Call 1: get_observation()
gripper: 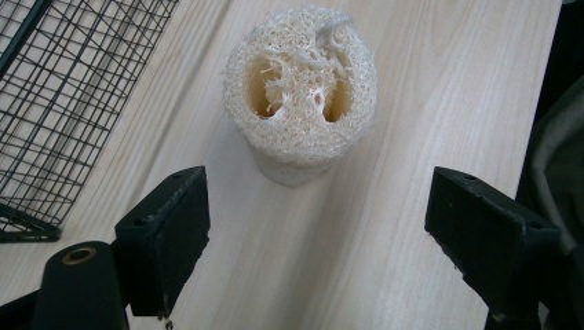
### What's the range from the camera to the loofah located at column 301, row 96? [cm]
11.4 centimetres.

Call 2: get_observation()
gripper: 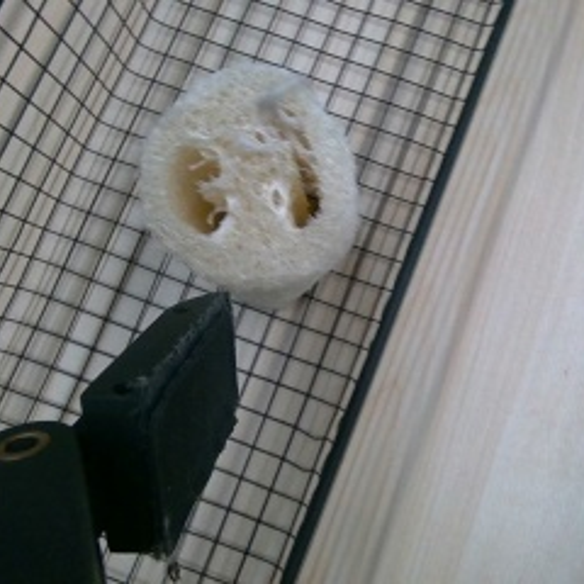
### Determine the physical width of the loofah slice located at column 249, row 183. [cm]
6.2 centimetres.

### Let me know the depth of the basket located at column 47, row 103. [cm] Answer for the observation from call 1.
20.7 centimetres.

